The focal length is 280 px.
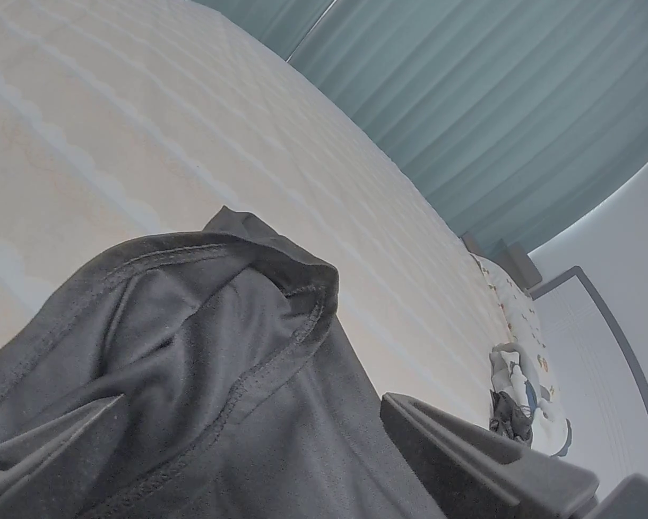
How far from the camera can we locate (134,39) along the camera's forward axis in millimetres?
242

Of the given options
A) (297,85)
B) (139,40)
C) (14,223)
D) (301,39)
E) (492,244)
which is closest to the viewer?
(14,223)

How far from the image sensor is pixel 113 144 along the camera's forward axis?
14.2 centimetres

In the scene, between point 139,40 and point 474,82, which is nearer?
point 139,40

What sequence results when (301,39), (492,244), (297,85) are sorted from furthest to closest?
(492,244)
(301,39)
(297,85)

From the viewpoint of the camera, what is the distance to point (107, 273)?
9.4 centimetres

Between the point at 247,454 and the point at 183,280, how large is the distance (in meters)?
0.088

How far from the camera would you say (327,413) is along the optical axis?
5.82 inches

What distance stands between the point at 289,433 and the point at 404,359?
17.4 cm

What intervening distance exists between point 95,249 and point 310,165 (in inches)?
12.14

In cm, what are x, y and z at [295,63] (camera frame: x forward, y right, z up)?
(117.7, -9.2, 95.1)

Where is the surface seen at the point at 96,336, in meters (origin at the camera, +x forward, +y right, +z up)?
(0.079, -0.086, -0.030)

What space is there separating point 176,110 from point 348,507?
13.15 inches

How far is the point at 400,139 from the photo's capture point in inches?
52.85

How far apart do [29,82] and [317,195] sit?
30.4 cm

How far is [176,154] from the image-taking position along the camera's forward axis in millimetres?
184

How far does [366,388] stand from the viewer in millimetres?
175

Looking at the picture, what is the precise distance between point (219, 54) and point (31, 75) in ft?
1.317

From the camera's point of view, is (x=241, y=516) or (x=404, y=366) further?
(x=404, y=366)

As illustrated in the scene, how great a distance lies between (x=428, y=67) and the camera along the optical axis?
3.701 feet

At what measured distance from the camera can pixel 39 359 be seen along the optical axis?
60mm

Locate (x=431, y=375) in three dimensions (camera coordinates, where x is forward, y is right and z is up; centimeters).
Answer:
(29.7, 12.5, -12.7)

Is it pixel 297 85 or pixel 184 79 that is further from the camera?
pixel 297 85
